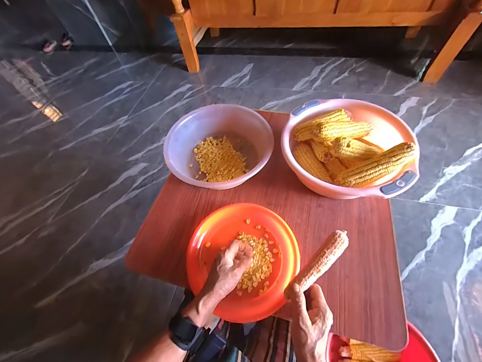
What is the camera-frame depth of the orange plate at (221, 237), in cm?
45.2
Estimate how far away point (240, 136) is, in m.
0.522
